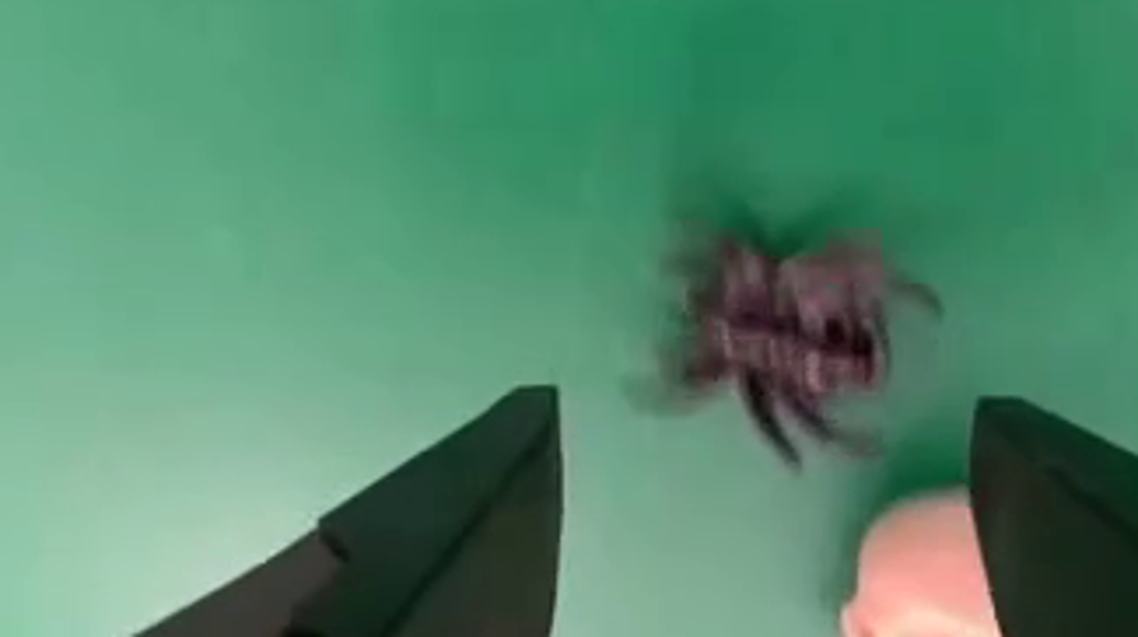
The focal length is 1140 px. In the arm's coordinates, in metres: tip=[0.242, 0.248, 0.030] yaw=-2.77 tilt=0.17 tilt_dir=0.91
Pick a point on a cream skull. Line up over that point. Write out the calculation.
Cream skull: at (915, 621)
Where the gripper would land: (792, 351)
Gap right in the image ~ 0.015 m
Gap up in the image ~ -0.025 m
Image right, in the arm's axes = (cos(yaw), sin(yaw)) = (cos(-2.77), sin(-2.77)) = (-0.932, -0.363)
Image up, in the arm's axes = (-sin(yaw), cos(yaw)) = (0.363, -0.932)
Move = gap right * image right + gap up * image up = 0.015 * (-0.932, -0.363) + (-0.025) * (0.363, -0.932) = (-0.023, 0.018) m
Target = tip + move = (0.242, 0.248) + (-0.023, 0.018) = (0.219, 0.266) m
Length of the move = sqrt((-0.023)**2 + 0.018**2) = 0.029 m
Lined up already (within 0.02 m)? 0.029 >= 0.02, so no
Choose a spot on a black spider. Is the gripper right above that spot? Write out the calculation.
Black spider: at (782, 323)
Where the gripper would land: (792, 351)
Gap right in the image ~ -0.001 m
Gap up in the image ~ 0.003 m
Image right, in the arm's axes = (cos(yaw), sin(yaw)) = (cos(-2.77), sin(-2.77)) = (-0.932, -0.363)
Image up, in the arm's axes = (-sin(yaw), cos(yaw)) = (0.363, -0.932)
Move = gap right * image right + gap up * image up = -0.001 * (-0.932, -0.363) + 0.003 * (0.363, -0.932) = (0.002, -0.002) m
Target = tip + move = (0.242, 0.248) + (0.002, -0.002) = (0.244, 0.246) m
Length of the move = sqrt(0.002**2 + (-0.002)**2) = 0.003 m
Lined up (within 0.02 m)? 0.003 < 0.02, so yes
